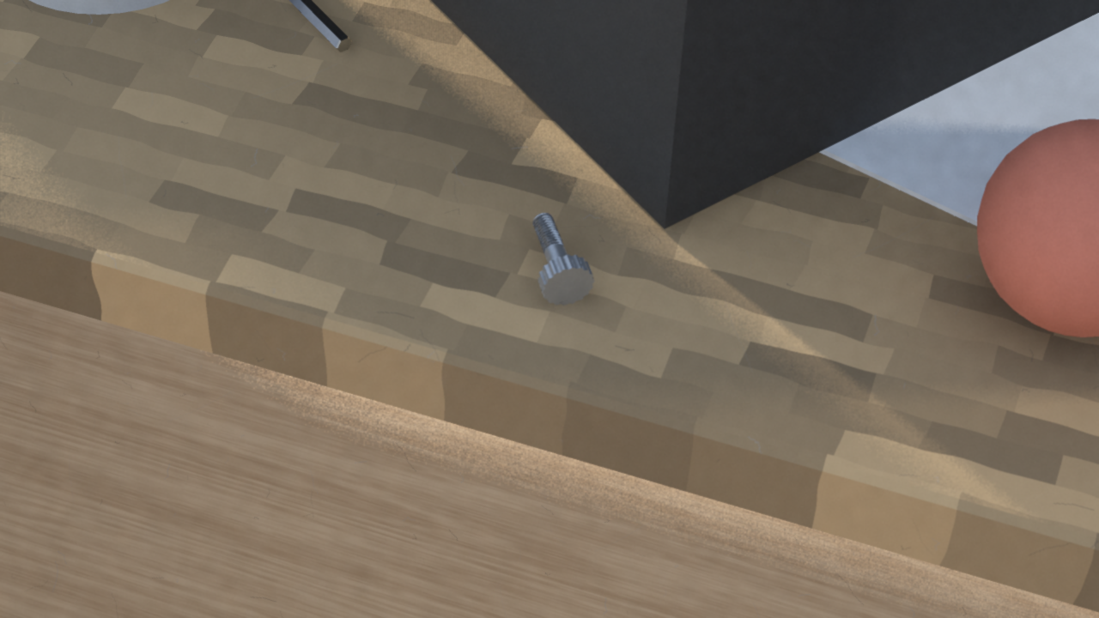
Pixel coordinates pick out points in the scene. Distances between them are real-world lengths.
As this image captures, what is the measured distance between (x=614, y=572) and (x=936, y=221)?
71.8 cm

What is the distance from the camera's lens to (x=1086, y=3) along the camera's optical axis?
63.2 centimetres

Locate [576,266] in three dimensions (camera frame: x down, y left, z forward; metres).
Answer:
(-0.011, -0.007, 0.545)

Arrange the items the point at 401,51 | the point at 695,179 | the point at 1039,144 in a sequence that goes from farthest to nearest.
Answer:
the point at 401,51 > the point at 695,179 > the point at 1039,144

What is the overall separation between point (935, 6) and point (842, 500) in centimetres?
15.0

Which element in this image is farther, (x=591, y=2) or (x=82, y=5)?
(x=82, y=5)

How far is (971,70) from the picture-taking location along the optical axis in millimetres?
617

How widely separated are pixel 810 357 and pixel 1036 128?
0.12 meters

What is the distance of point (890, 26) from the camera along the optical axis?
1.886ft

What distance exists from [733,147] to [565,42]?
0.06 metres

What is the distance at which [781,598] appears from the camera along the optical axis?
4.132 ft

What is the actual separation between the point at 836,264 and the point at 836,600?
28.54 inches

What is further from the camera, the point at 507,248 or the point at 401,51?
the point at 401,51

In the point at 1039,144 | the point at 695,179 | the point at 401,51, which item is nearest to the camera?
the point at 1039,144

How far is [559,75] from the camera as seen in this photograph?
0.59 meters

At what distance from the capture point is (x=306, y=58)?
61.8 cm

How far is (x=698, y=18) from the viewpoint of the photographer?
51.9 cm

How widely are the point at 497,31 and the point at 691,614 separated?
0.70 meters

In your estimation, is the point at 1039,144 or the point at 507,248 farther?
the point at 507,248

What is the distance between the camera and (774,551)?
1283 millimetres

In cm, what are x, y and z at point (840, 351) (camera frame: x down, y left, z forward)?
(1.1, -7.7, 54.6)

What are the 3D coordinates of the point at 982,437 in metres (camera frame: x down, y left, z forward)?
(0.033, -0.111, 0.527)

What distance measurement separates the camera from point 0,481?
4.273ft
